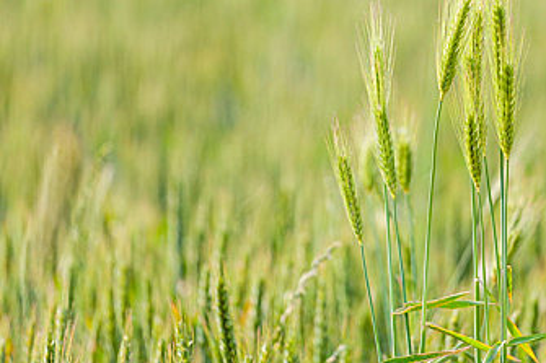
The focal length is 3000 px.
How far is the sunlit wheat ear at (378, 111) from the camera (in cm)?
186.3
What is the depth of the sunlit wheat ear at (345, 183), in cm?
187.9
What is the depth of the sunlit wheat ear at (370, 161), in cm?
202.3
